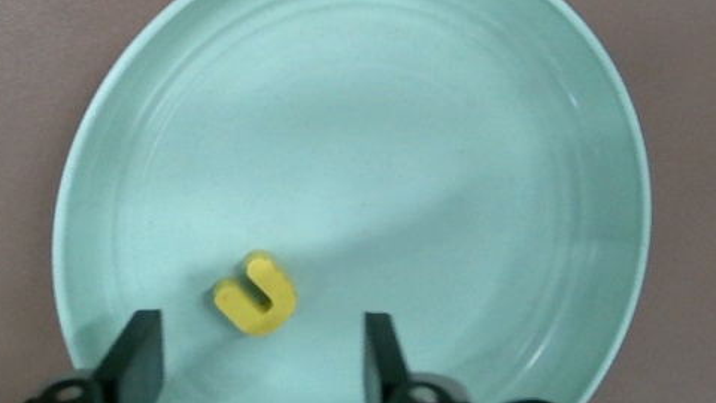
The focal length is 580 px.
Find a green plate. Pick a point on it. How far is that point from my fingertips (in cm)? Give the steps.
Where the fingertips would meet: pixel (265, 342), depth: about 16.4 cm
Green plate: pixel (370, 106), depth: about 20.0 cm
Forward = object depth - fingertip depth = 20.0 - 16.4 = 3.6 cm
Right of the fingertips: about 3.4 cm
Down from the fingertips: about -6.9 cm
Straight-line distance = sqrt(forward^2 + right^2 + down^2) = sqrt(3.6^2 + 3.4^2 + (-6.9)^2) = 8.5 cm
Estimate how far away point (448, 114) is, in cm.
20.6
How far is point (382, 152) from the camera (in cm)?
20.3
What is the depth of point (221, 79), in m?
0.187
